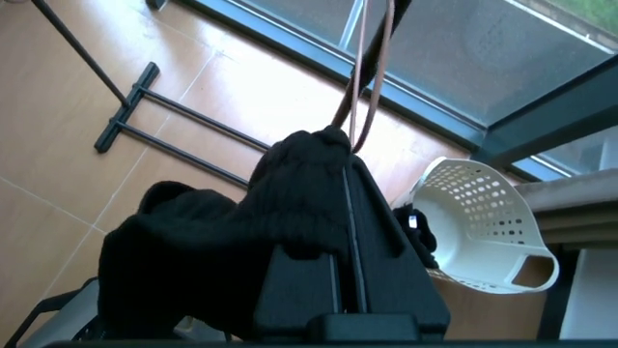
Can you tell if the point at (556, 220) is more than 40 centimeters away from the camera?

yes

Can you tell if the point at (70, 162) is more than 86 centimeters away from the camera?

yes

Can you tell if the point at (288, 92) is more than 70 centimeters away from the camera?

yes

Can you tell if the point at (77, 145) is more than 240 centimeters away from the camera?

no

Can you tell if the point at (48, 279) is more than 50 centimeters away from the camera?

yes

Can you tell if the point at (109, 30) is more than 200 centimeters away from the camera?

no

